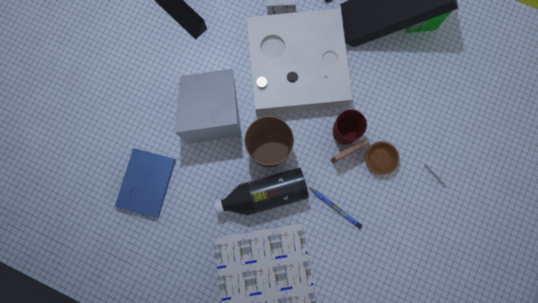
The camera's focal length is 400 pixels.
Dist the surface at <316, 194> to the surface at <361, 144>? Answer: 5.6 inches
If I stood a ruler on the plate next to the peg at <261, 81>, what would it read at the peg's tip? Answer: 0.5 inches
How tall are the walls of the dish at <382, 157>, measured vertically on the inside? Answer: 0.8 inches
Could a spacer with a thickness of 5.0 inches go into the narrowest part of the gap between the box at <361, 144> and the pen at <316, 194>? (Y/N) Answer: N
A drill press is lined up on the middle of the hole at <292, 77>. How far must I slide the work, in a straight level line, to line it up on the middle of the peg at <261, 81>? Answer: 2.6 inches
